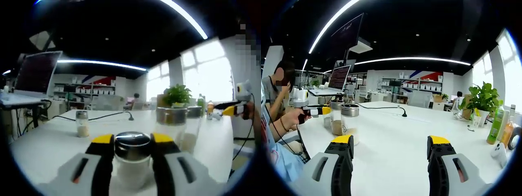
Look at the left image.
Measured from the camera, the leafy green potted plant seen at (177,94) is 90.3 cm away.
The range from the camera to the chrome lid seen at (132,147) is 7.5 cm.
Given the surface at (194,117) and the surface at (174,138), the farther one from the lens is the surface at (194,117).
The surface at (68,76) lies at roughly 419.8 cm from the camera.
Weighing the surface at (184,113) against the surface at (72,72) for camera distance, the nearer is the surface at (184,113).
